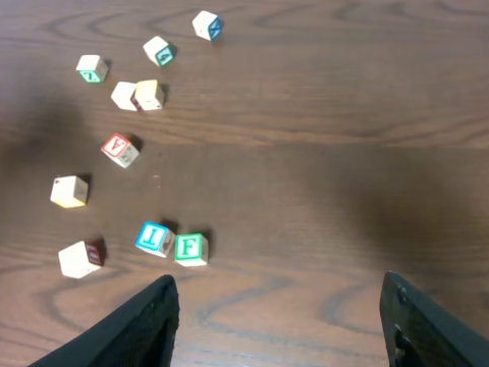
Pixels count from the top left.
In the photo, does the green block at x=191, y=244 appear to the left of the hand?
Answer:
Yes.
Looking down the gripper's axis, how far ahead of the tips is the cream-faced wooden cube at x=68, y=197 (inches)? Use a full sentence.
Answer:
The approach-axis offset between the TCP and the cream-faced wooden cube at x=68, y=197 is 11.6 in.
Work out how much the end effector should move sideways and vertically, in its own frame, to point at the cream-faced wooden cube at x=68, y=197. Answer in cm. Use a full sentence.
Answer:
In the gripper's own frame, pointing the fingers straight at the cream-faced wooden cube at x=68, y=197 calls for a shift of 26.0 cm to the left and 11.8 cm down.
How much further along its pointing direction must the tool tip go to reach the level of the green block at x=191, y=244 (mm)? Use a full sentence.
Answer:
The approach depth from the fingertips to the green block at x=191, y=244 is about 238 mm.
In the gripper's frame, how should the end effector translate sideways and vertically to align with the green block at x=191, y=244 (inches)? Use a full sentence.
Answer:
Aligning the claw with the green block at x=191, y=244 in the gripper frame takes 3.7 in to the left and 5.8 in down.
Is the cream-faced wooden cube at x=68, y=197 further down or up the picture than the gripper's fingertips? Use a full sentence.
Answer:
In the picture, the cream-faced wooden cube at x=68, y=197 appears further up.
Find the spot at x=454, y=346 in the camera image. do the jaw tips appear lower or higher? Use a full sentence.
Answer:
In the camera image, the jaw tips appear higher than the spot at x=454, y=346.
